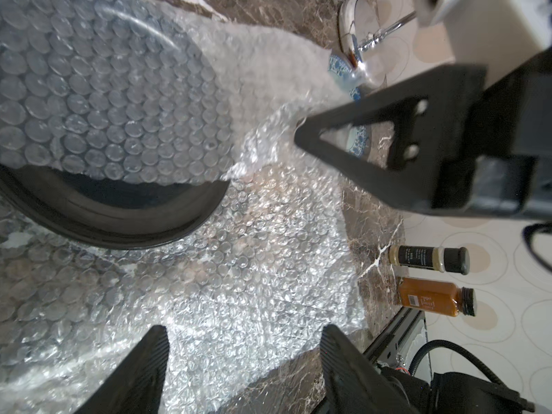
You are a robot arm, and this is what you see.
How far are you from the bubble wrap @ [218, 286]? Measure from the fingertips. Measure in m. 0.099
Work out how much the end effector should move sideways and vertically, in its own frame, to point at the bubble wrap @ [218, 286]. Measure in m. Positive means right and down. -0.019, 0.053
